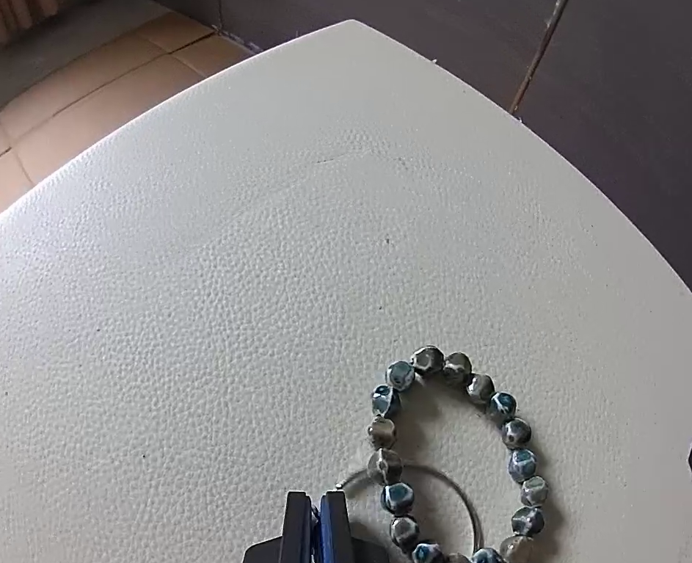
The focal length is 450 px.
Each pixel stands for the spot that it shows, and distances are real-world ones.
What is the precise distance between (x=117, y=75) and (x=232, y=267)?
1027mm

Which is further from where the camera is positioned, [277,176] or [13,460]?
[277,176]

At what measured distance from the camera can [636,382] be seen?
0.470ft

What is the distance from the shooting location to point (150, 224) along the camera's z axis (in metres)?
0.156

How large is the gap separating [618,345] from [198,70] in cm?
100.0

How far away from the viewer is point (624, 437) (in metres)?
0.133

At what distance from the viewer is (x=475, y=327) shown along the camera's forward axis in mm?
147

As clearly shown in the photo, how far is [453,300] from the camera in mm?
151

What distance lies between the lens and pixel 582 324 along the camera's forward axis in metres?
0.152

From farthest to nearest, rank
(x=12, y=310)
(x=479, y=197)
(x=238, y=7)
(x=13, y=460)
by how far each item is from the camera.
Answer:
(x=238, y=7) > (x=479, y=197) > (x=12, y=310) > (x=13, y=460)

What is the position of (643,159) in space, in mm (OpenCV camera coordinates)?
(358, -171, 452)

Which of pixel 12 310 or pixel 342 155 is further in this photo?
pixel 342 155

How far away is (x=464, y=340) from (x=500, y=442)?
3.5cm

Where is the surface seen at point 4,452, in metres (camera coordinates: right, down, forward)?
(-0.112, 0.050, 0.109)

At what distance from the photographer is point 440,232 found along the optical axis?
16.4cm

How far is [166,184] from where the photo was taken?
16.5 centimetres

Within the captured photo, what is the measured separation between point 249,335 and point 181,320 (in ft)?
0.076

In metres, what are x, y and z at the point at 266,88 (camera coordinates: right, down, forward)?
(-0.035, -0.092, 0.197)

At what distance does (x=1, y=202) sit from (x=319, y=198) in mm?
862

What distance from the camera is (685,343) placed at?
0.153 meters

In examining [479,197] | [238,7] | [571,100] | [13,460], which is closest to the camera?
[13,460]

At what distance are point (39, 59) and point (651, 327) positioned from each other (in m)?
1.430

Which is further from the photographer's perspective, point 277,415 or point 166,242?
point 166,242
